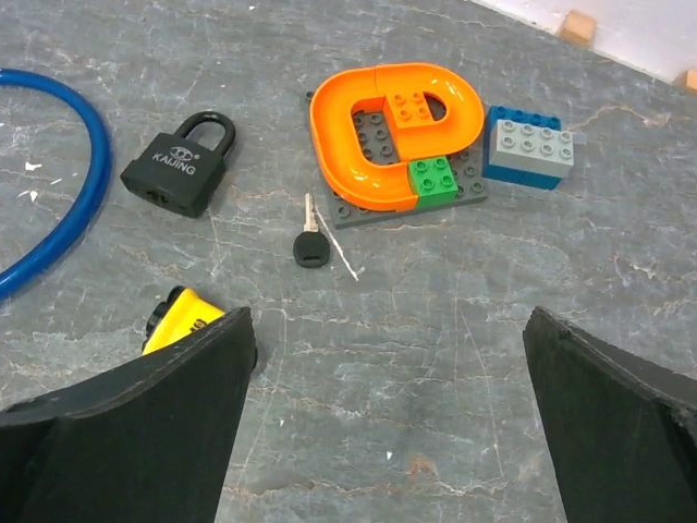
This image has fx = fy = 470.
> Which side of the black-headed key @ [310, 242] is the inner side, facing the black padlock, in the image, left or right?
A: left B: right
A: left
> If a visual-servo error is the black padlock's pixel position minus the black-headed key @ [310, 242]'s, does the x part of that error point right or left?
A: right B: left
B: left
